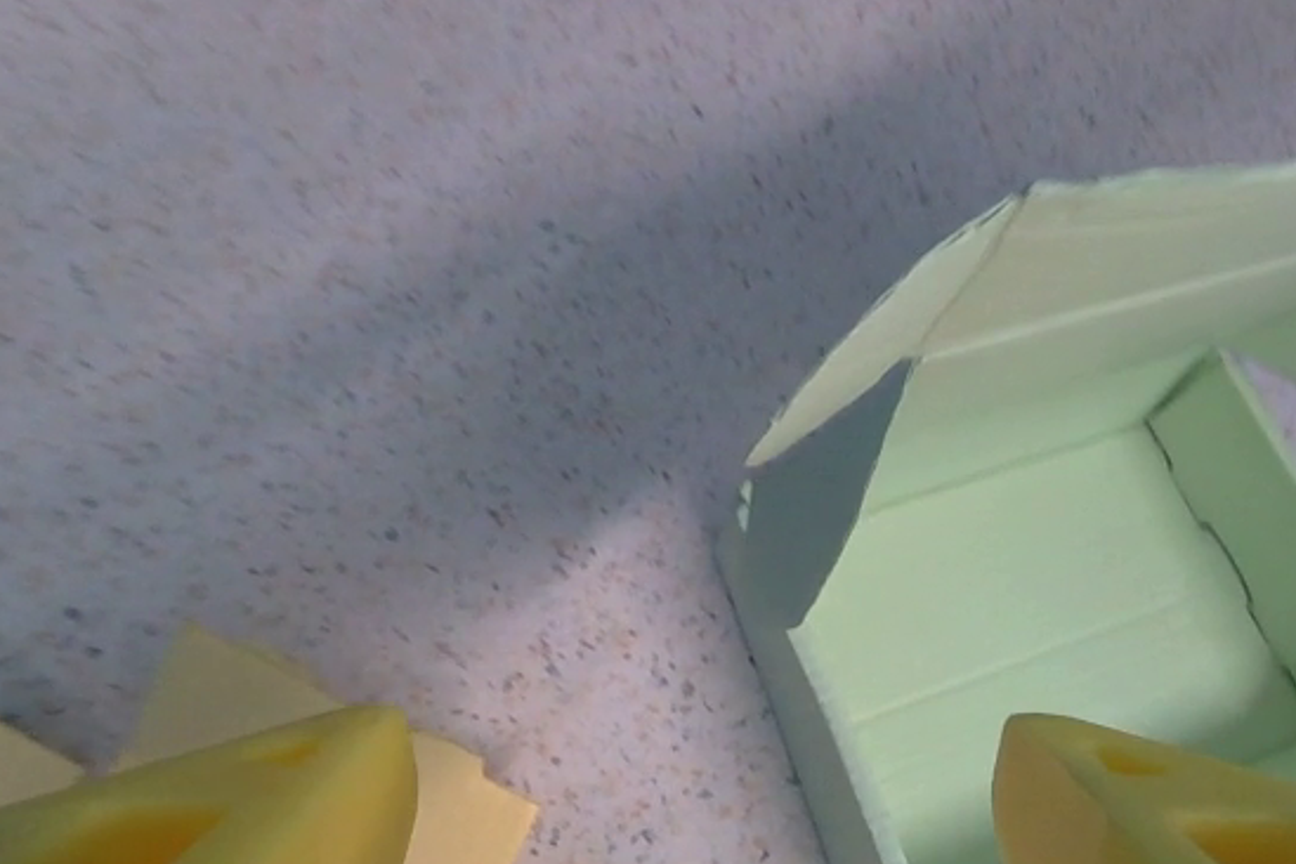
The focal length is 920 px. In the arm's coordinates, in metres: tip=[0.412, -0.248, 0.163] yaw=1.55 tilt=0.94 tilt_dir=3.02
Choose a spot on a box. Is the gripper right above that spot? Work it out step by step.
Box: at (1072, 636)
Going straight down, the gripper lands at: (626, 826)
Offset right in the picture: about 0.124 m
Offset up in the picture: about 0.051 m
Picture right, in the arm's axes = (cos(yaw), sin(yaw)) = (cos(1.55), sin(1.55)) = (0.021, 1.000)
Picture up, in the arm's axes = (-sin(yaw), cos(yaw)) = (-1.000, 0.021)
Move = offset right * picture right + offset up * picture up = 0.124 * (0.021, 1.000) + 0.051 * (-1.000, 0.021) = (-0.048, 0.125) m
New position = tip + move = (0.412, -0.248) + (-0.048, 0.125) = (0.364, -0.123) m
Distance to move = sqrt((-0.048)^2 + 0.125^2) = 0.134 m
Lined up (within 0.02 m)? 0.134 >= 0.02, so no
